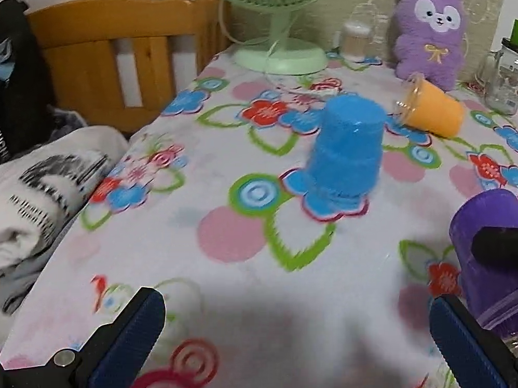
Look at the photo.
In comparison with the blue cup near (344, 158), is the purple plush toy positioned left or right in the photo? Right
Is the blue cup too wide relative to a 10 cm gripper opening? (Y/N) N
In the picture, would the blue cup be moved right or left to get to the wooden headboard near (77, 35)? Left
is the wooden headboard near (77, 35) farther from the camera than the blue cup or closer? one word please Farther
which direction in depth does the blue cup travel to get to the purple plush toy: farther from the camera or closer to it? Farther
